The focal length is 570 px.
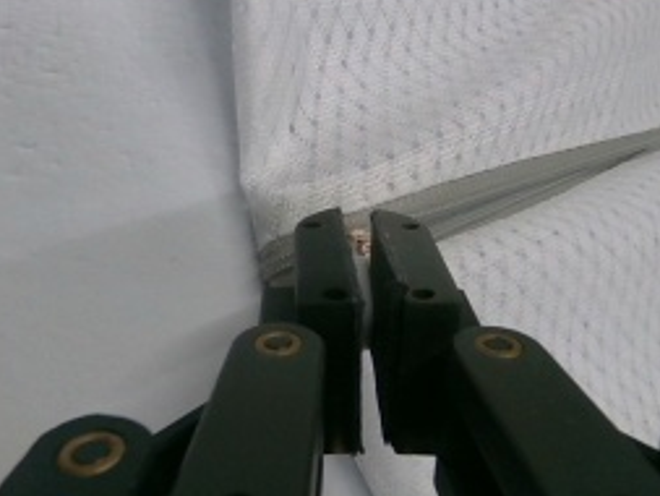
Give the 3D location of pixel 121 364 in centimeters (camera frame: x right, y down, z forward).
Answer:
(-4.0, 2.2, 10.8)

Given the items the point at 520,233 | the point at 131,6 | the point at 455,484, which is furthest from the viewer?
the point at 520,233

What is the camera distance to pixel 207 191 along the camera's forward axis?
12.5 cm

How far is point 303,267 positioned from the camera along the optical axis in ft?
0.303

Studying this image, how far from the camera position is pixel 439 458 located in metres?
0.082

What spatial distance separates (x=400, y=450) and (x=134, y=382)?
5.4cm

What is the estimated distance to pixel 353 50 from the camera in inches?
5.91

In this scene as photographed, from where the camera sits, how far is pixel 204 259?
12.1 cm

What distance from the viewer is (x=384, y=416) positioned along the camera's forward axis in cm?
8.8

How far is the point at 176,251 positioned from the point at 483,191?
90 mm

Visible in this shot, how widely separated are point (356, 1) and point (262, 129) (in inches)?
2.18

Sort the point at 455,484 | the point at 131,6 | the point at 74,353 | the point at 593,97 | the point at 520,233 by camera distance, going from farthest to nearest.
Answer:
1. the point at 593,97
2. the point at 520,233
3. the point at 131,6
4. the point at 74,353
5. the point at 455,484

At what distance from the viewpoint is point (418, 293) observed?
0.274ft

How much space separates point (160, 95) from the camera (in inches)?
4.98

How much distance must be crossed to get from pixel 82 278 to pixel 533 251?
0.116m

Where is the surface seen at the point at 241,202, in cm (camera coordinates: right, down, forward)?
(-2.0, -1.0, 12.5)

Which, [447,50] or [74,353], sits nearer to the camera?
[74,353]

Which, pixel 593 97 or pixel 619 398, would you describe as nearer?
pixel 619 398

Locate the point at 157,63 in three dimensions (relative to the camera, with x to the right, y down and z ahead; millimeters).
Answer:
(-39, -41, 128)

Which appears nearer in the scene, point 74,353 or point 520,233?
point 74,353

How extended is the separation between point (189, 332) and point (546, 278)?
0.099 meters

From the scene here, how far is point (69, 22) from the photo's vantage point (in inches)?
4.76
